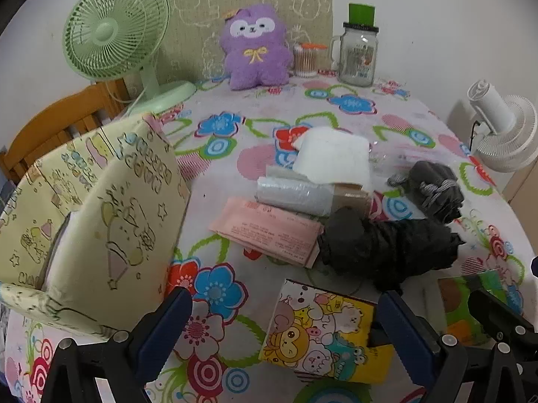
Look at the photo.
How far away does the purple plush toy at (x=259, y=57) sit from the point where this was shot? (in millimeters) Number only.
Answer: 353
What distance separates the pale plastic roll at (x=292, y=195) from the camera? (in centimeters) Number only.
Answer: 18.6
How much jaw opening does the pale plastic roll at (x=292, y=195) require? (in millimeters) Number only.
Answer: 25
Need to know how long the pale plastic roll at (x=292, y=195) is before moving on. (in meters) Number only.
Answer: 0.063
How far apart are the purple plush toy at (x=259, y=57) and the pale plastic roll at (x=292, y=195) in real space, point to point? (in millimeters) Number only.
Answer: 345
